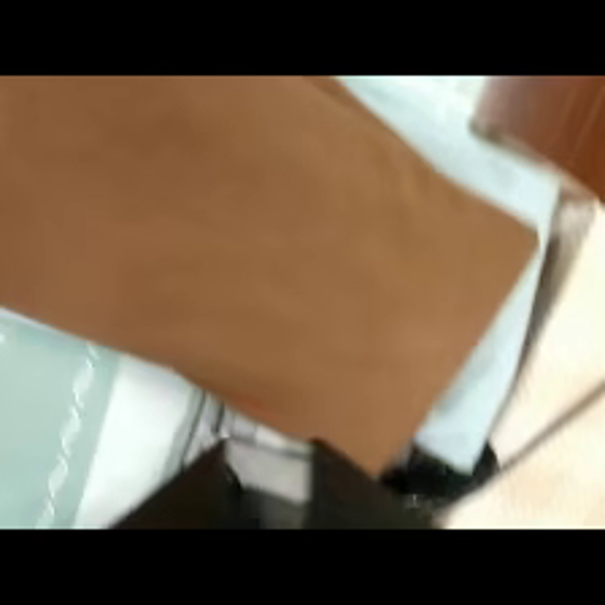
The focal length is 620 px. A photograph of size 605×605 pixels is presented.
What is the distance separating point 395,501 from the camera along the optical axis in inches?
5.75

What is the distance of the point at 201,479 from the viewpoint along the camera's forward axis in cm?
15.9

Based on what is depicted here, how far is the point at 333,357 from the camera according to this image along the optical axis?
1.049 feet

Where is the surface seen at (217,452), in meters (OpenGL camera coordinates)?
(-0.013, -0.034, -0.180)

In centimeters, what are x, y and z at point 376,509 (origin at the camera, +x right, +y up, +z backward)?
(2.6, -3.9, -14.0)

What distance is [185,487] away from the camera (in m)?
0.153

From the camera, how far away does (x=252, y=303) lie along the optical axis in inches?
12.34

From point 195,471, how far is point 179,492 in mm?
15

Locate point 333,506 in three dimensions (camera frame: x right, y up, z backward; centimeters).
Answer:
(1.8, -4.3, -15.8)

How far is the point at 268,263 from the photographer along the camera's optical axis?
31.2cm

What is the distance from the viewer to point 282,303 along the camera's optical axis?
1.031ft

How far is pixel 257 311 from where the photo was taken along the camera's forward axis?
314mm

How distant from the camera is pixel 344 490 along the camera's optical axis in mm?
153
